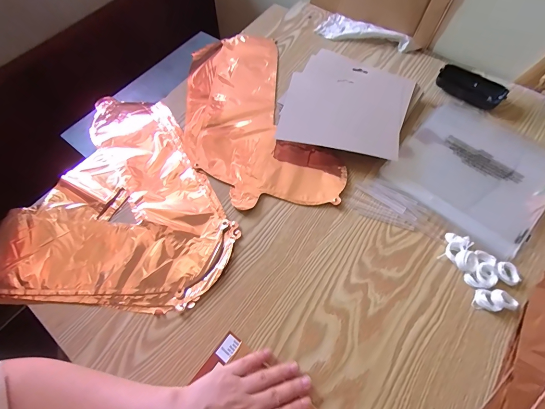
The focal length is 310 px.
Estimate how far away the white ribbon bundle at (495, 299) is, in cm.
37.5
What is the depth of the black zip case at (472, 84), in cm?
54.2
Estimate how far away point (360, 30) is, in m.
0.618
